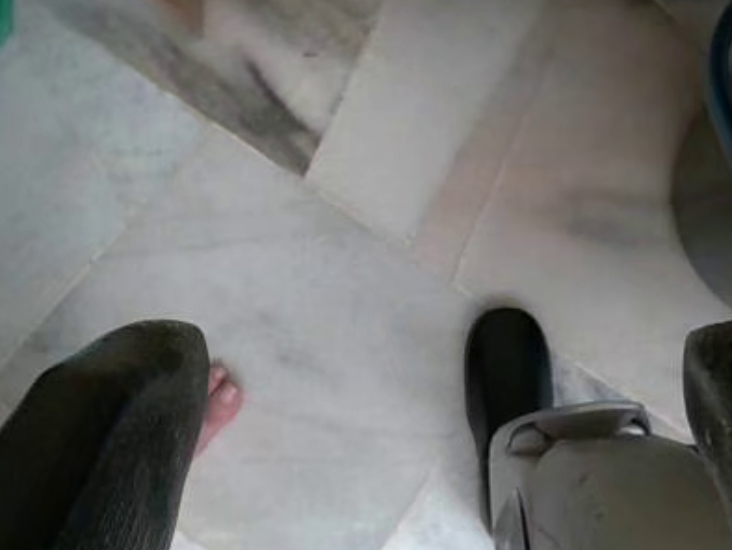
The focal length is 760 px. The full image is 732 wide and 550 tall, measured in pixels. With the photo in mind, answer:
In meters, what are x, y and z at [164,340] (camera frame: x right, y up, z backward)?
(-0.024, -0.008, -0.090)

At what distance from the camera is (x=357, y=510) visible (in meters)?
0.660

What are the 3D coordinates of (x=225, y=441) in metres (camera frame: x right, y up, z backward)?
(-0.126, -0.150, -0.676)

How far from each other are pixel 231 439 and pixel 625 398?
0.349m

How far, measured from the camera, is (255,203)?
26.74 inches

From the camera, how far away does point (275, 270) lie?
2.218ft

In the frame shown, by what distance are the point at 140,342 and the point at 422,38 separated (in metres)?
0.620

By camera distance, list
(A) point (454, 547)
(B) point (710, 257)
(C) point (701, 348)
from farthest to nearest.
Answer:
1. (A) point (454, 547)
2. (B) point (710, 257)
3. (C) point (701, 348)

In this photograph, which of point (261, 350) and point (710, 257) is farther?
point (261, 350)

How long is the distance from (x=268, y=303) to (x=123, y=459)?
60.8 cm

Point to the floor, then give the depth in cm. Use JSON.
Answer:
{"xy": [350, 203], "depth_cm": 66.9}

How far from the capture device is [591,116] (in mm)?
648

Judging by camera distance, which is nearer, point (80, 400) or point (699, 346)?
point (80, 400)

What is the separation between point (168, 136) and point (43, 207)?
0.444 feet

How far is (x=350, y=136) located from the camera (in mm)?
670

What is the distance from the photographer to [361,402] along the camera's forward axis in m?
0.663

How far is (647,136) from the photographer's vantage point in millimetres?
643

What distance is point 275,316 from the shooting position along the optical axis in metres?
0.675
